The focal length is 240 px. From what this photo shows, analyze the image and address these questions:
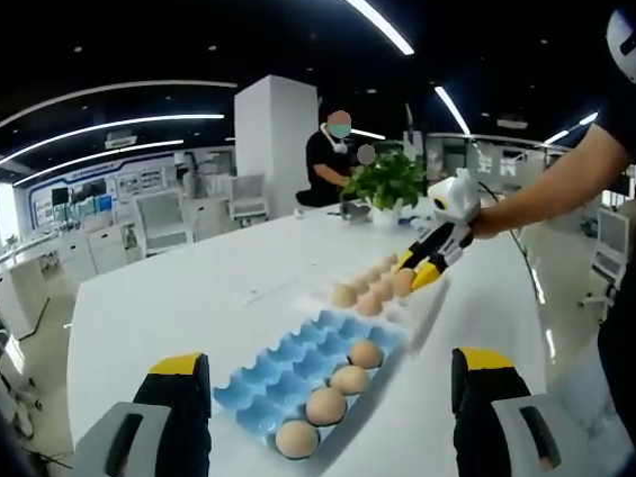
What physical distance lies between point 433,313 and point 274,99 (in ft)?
11.623

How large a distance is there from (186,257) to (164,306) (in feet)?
1.112

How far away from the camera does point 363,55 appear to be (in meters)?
2.798

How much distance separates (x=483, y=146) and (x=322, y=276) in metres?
6.086

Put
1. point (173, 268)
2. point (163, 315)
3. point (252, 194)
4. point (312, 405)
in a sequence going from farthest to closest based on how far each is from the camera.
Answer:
point (252, 194) > point (173, 268) > point (163, 315) > point (312, 405)

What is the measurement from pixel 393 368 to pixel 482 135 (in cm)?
654.9

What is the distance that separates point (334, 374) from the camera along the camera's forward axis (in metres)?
0.241

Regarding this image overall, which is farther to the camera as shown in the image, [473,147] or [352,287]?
[473,147]

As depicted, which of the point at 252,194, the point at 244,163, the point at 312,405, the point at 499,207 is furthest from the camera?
the point at 244,163

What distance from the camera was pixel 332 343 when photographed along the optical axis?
1.027 feet

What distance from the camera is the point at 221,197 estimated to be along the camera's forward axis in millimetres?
2889

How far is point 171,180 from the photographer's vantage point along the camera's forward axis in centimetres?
558.4

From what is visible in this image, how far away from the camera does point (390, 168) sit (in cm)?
91.0

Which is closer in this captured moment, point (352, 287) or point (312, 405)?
point (312, 405)

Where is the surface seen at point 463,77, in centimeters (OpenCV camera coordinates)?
(245.0, -280.4, 284.2)

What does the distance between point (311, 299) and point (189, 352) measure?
238 mm

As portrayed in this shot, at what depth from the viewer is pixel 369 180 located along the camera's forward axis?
3.053ft

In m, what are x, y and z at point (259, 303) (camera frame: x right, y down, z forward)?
(-0.122, 0.134, 0.476)

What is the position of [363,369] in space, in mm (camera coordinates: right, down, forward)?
(49, 147, 237)

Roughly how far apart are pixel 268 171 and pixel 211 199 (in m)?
0.978

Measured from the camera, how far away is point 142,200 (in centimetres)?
146.5

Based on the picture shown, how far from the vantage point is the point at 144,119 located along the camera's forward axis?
3.536 meters

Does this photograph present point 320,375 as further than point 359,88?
No
